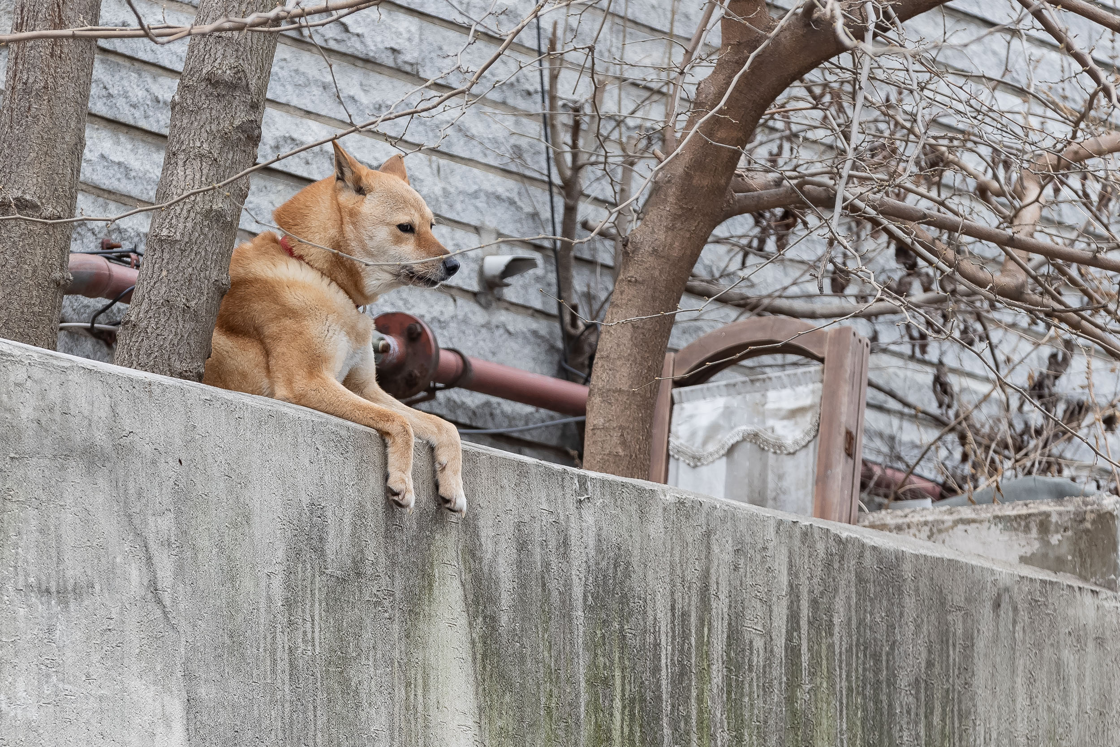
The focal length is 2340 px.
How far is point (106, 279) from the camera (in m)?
8.656
